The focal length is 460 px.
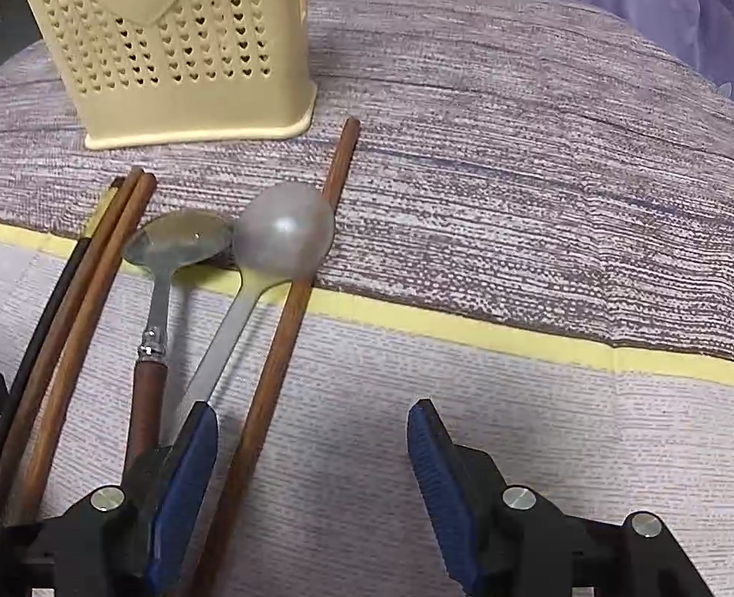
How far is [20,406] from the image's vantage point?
12.2 cm

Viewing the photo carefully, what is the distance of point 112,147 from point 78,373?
143 mm

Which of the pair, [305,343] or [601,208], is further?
[601,208]

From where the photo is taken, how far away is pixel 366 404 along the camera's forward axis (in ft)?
0.44

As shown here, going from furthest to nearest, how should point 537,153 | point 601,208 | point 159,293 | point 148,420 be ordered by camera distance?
point 537,153, point 601,208, point 159,293, point 148,420

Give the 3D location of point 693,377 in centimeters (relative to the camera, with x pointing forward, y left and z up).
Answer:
(13.7, -12.4, -2.9)

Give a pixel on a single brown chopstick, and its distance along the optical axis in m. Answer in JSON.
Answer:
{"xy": [289, 306], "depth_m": 0.150}

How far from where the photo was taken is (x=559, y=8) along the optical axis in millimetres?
378

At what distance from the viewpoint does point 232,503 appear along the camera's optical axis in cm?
11.3

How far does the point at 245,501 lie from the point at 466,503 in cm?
6.6

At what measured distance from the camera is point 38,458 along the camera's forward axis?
0.11m

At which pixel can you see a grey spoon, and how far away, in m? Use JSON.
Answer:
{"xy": [286, 239], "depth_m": 0.152}

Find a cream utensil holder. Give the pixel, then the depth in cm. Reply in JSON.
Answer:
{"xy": [171, 10], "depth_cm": 15.6}

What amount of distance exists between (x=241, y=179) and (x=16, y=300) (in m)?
0.12

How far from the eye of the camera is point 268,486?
4.65 inches

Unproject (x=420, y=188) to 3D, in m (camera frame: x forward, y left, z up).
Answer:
(0.194, -0.024, 0.047)

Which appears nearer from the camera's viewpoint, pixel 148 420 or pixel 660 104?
pixel 148 420

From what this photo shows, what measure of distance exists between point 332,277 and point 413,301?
0.099 feet

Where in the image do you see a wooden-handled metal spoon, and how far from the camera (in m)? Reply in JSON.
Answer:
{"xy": [178, 247], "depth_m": 0.154}

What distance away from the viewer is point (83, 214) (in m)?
0.18

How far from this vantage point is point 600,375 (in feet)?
0.46
